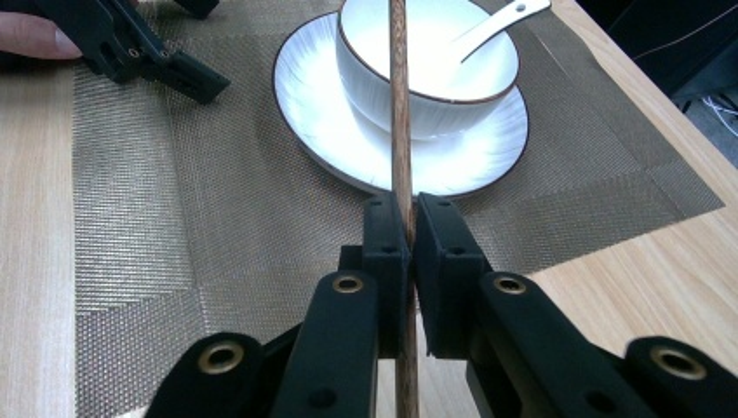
In this picture, how far from the camera is the bowl at (430, 65)?
[A] 251mm
[B] 130mm
[C] 486mm
A
I need to know if the plate at (326, 122) is closer than 140mm to the camera.
[A] No
[B] Yes
A
I'd like to know the distance between the plate at (326, 122) and the bowl at (430, 65).
[A] 80mm
[B] 341mm
[C] 165mm
[D] 39mm
A
Does the surface at (387, 286) appear deeper in the image than the spoon at (503, 23)?
[A] No
[B] Yes
A
Check if the surface at (721, 256) is closer to camera than the surface at (49, 39).
[A] No
[B] Yes
A
Looking at this photo, what's the depth of the surface at (209, 396)?
[A] 6mm
[B] 51mm
[C] 25mm
[D] 12mm
B
For the log: distance between the surface at (49, 39) and the surface at (721, 256)?
[A] 917mm
[B] 235mm
[C] 464mm
[D] 1810mm
C
I want to know how far the surface at (528, 98) is from the camera.
[A] 330mm
[B] 1195mm
[C] 778mm
[D] 506mm
A
